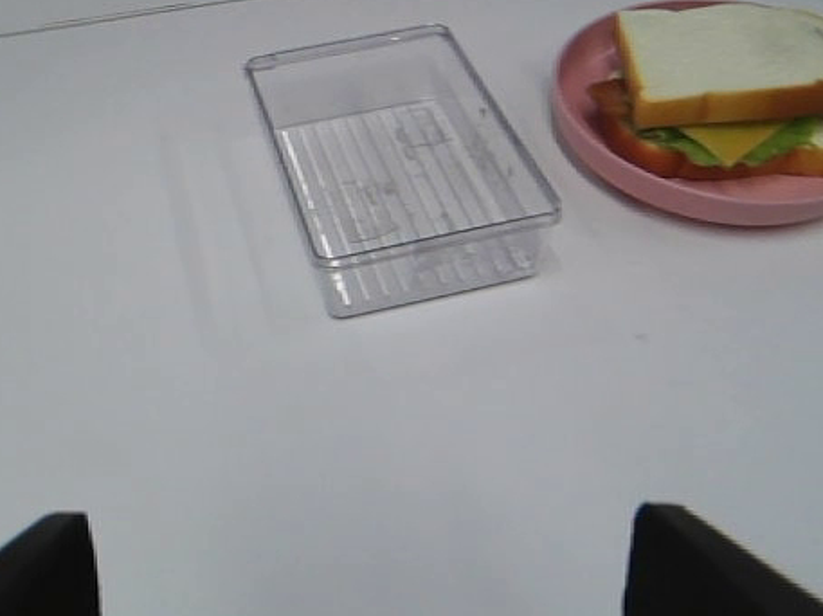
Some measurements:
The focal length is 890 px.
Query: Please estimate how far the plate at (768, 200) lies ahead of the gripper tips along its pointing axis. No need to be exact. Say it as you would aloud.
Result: thirty-eight centimetres
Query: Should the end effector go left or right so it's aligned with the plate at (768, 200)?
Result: right
